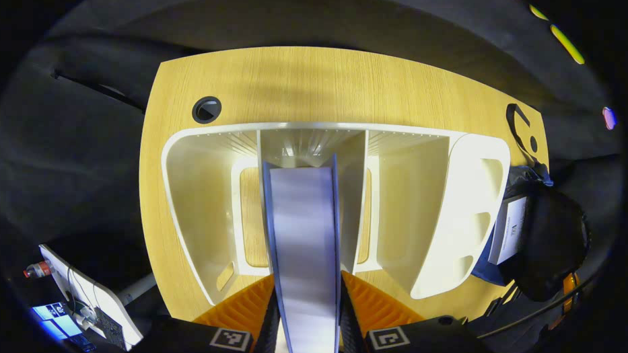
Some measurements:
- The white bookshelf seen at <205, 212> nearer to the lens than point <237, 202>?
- Yes
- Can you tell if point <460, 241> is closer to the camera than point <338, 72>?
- Yes
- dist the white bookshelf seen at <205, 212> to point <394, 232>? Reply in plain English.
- Straight line: 24.6 cm.
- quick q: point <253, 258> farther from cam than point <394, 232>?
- Yes
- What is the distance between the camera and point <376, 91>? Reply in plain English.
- That's 33.8 cm.
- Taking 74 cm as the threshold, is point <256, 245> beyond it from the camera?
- No
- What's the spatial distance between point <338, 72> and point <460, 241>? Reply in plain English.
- roughly 34.3 cm
